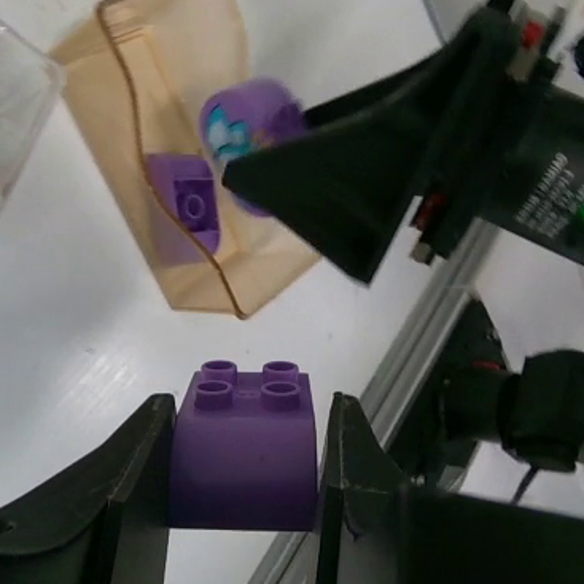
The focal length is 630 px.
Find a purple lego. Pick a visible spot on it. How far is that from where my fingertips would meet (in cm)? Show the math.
Where the fingertips would meet: at (219, 414), depth ~ 14.9 cm
Purple lego: at (242, 451), depth ~ 10.8 cm
Ahead = object depth - fingertip depth = 10.8 - 14.9 = -4.1 cm
Right of the fingertips ~ 0.6 cm
Down from the fingertips ~ 0.2 cm
Straight-line distance = sqrt(ahead**2 + right**2 + down**2) = sqrt((-4.1)**2 + 0.6**2 + 0.2**2) = 4.1 cm
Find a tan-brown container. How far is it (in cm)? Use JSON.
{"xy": [161, 45], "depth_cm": 35.6}
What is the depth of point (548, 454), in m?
0.461
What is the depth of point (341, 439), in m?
0.113
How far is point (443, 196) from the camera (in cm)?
24.5
